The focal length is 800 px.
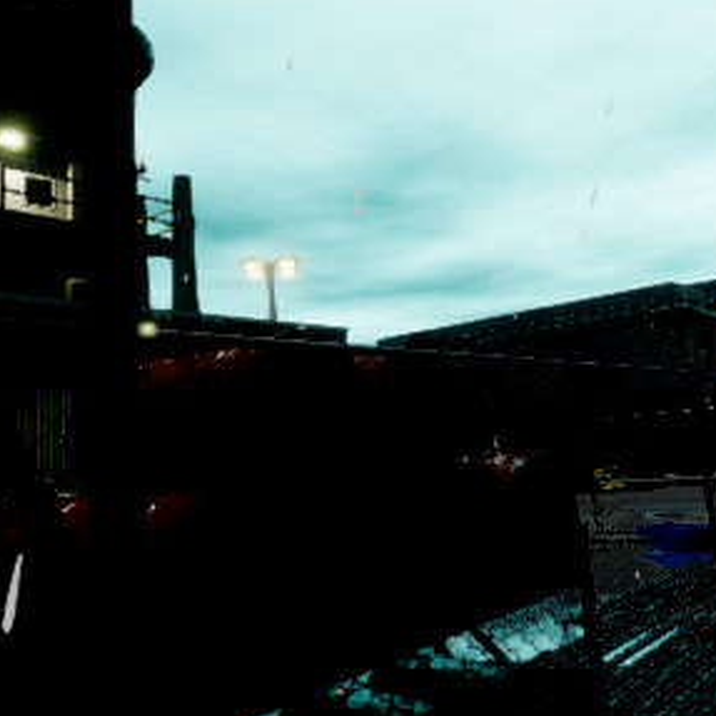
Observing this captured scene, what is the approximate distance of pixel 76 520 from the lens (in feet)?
9.40

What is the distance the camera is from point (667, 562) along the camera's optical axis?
1605cm

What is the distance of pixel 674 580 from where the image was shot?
1403 centimetres

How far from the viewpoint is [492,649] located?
14.8ft

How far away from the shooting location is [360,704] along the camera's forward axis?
3.76m

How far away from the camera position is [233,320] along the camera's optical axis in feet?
43.2

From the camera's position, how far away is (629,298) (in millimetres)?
44789

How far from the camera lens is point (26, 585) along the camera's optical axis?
111 inches

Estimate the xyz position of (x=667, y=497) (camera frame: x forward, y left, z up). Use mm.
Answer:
(32998, -13108, -5848)

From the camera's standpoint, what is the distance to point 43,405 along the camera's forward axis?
11.0 m
